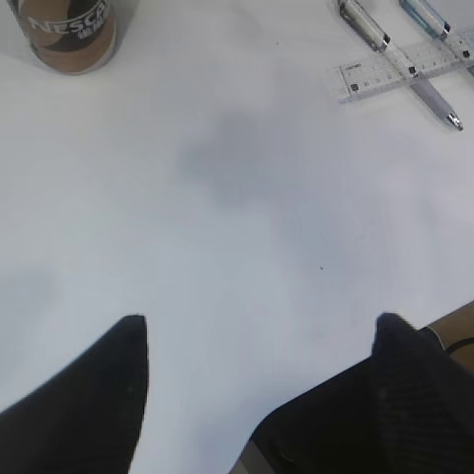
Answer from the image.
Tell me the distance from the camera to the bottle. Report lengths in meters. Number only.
0.285
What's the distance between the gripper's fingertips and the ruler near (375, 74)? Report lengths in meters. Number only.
0.306
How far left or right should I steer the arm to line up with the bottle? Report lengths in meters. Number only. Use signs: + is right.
-0.109
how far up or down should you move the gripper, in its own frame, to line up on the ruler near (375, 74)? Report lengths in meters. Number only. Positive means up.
0.043
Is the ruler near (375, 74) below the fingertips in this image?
no
